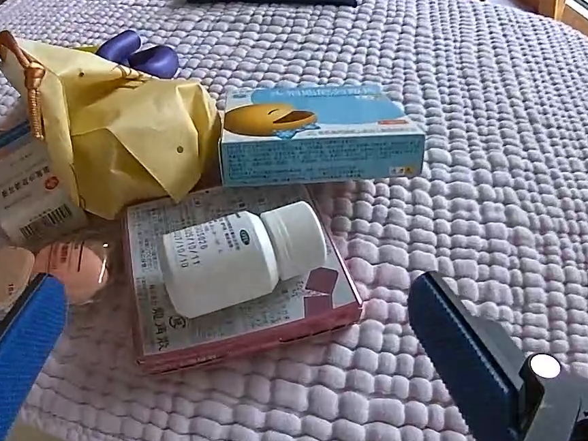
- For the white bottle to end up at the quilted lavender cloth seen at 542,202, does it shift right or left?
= right
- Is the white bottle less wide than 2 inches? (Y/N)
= Y
